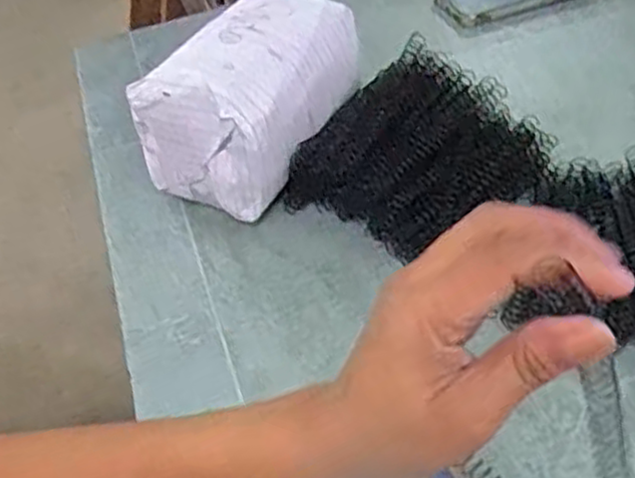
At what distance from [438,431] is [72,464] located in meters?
0.162

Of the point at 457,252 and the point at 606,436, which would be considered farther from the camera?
the point at 606,436

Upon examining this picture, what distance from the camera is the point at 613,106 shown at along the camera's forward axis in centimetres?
67.5

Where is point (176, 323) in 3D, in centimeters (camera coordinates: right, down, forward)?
(-9.8, 5.9, 50.7)

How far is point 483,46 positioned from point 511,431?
0.464 meters

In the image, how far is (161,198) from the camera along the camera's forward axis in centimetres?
62.1

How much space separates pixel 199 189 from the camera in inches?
22.85

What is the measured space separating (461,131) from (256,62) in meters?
0.167

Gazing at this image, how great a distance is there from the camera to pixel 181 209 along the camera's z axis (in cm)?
60.4

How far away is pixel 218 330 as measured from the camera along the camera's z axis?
0.496m

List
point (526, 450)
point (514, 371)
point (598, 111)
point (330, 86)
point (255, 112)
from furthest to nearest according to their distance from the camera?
point (598, 111) > point (330, 86) > point (255, 112) > point (526, 450) > point (514, 371)

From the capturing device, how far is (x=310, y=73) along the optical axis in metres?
0.562

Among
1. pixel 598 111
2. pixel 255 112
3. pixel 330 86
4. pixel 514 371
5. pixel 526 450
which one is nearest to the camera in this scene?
pixel 514 371

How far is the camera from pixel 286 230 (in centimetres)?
57.0

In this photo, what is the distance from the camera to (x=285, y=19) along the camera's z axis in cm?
59.4

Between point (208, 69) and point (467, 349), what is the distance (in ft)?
1.174

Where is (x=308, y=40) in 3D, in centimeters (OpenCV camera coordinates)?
(-0.7, -15.0, 56.7)

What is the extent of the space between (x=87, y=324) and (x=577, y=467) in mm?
1861

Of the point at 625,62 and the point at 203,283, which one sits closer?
the point at 203,283

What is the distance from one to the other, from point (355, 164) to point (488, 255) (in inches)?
12.71

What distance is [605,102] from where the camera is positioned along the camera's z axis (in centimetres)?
68.1

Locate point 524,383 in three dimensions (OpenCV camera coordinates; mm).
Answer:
(70, 49, 250)

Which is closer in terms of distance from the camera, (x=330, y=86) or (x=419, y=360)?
(x=419, y=360)
